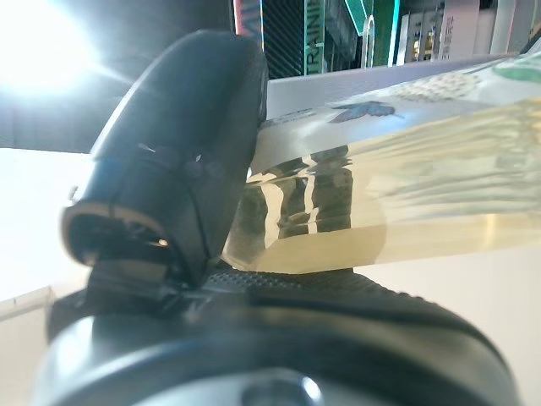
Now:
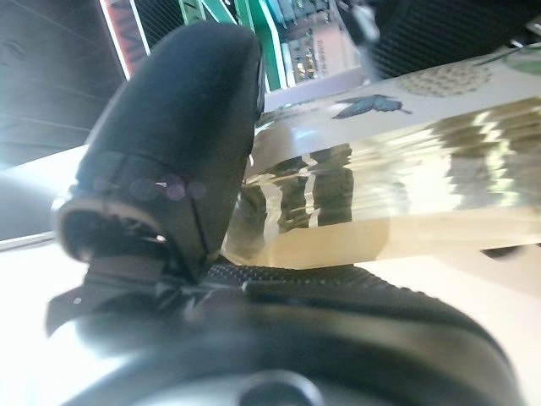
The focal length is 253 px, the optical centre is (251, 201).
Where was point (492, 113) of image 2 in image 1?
moved
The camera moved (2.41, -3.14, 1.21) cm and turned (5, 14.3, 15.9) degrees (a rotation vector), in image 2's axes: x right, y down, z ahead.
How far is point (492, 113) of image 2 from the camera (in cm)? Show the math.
Same point in image 1: it moved, so can't triangulate
Depth ≈ 7.8 cm
